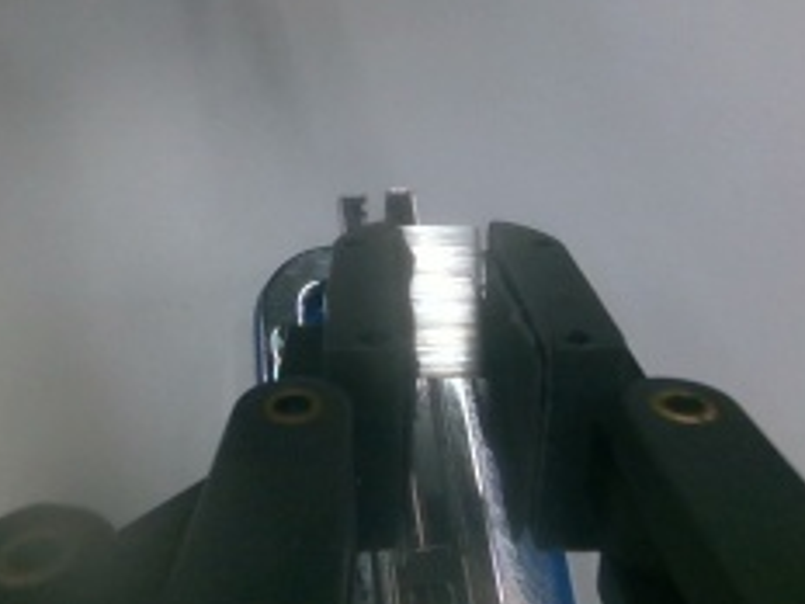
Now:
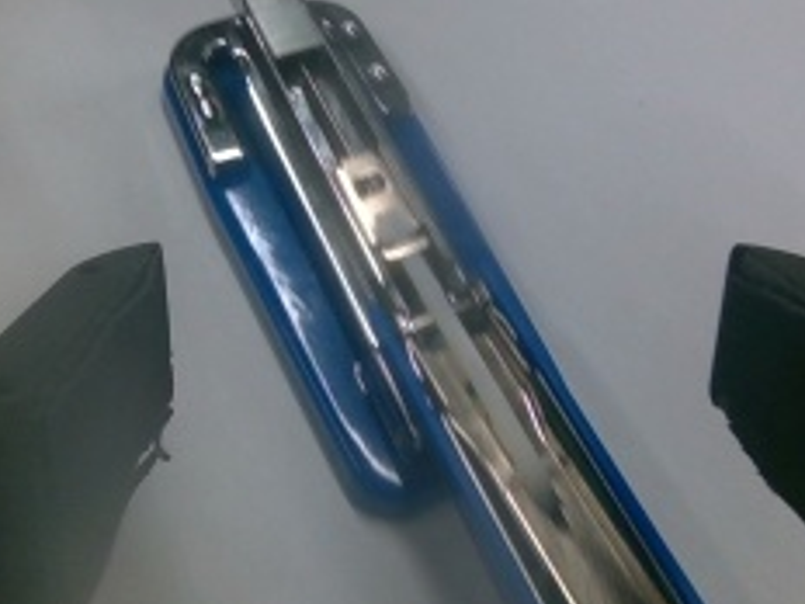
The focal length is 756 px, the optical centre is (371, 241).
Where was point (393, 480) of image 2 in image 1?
out of view
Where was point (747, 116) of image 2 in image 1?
out of view
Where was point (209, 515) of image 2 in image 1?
out of view
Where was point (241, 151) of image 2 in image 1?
hidden
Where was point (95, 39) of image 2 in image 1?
[208, 215]
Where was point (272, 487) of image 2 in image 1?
out of view
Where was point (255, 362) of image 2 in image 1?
out of view
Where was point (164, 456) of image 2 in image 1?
out of view
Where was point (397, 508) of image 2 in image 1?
out of view
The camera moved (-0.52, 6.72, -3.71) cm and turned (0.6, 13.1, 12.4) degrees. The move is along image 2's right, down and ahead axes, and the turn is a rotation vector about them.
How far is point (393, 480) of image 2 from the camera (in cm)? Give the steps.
Match in image 1: out of view, so can't triangulate
Depth by eye ≈ 14.1 cm
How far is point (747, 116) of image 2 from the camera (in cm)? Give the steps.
Match in image 1: out of view, so can't triangulate
Depth by eye ≈ 21.1 cm
